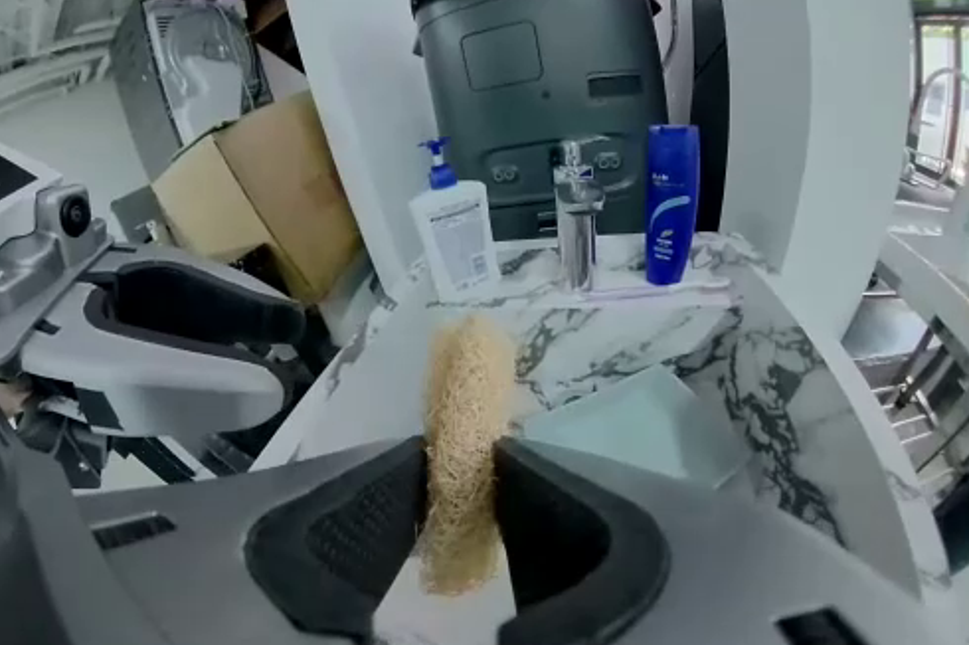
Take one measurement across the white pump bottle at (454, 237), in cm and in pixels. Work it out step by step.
Physical size ≈ 19.4 cm
Opposite edges: (438, 139), (464, 299)
Size in the image = sqrt((464 - 438)^2 + (299 - 139)^2) = 162 px
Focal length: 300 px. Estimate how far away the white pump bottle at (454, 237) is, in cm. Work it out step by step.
Depth = focal length * physical size / size in the image = 300 * 19.4 / 162 = 35.9 cm
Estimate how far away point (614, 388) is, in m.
0.329
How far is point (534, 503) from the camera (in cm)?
7.4
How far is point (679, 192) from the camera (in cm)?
25.4
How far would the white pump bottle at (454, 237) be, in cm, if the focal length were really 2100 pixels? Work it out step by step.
Depth = focal length * physical size / size in the image = 2100 * 19.4 / 162 = 251.5 cm
